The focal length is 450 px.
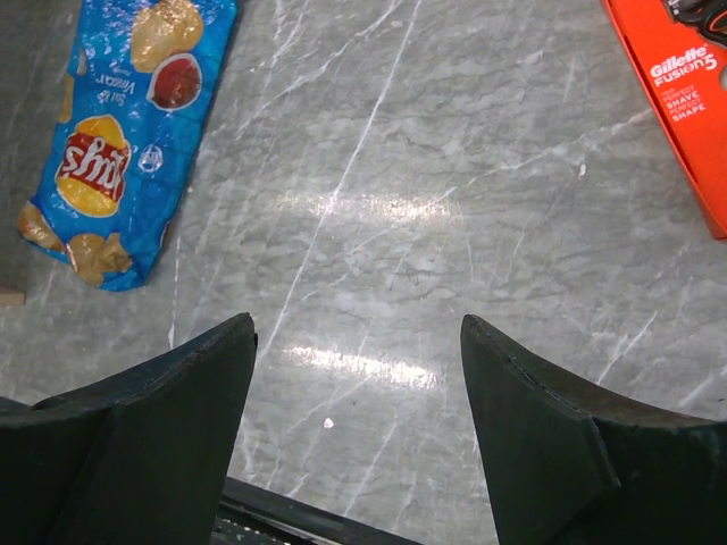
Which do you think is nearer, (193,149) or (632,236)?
(632,236)

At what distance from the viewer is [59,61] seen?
48.2 cm

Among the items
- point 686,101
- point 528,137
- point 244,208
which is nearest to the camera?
point 686,101

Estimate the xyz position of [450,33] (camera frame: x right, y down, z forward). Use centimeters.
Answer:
(5.6, -17.1, 32.0)

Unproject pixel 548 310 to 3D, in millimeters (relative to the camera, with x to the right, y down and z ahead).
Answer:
(117, 27, 296)

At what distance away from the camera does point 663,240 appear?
0.889 feet

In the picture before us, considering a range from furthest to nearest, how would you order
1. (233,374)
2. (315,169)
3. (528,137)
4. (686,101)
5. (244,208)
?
(244,208), (315,169), (528,137), (686,101), (233,374)

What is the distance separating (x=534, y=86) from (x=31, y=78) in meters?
0.54

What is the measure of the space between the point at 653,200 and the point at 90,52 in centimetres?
49.1

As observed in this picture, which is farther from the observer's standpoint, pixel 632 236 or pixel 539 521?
pixel 632 236

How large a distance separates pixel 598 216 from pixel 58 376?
21.78 inches

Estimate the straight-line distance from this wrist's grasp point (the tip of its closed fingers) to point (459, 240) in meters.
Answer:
0.19

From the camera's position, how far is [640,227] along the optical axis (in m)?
0.28

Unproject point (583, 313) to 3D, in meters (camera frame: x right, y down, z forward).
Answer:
(0.137, 0.028, 0.288)

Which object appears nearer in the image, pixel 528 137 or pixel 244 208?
pixel 528 137

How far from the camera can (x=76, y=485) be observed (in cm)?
6.2

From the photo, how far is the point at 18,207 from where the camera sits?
1.677 ft

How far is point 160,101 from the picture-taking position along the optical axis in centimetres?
39.6

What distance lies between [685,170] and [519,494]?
0.24 metres

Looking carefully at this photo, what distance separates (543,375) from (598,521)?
0.104 ft

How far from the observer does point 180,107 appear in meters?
0.39

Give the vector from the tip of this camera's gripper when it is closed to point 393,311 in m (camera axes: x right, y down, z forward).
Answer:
(0.021, 0.013, 0.188)

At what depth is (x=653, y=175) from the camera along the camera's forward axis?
27.3 cm

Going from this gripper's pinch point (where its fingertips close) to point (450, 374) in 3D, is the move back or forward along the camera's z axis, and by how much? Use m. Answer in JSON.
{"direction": "forward", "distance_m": 0.172}

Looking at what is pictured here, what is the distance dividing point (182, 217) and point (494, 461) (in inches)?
15.10

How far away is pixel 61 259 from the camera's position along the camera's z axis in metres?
0.46

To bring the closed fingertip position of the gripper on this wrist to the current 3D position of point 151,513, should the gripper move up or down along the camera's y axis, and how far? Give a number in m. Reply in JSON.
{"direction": "down", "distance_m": 0.026}
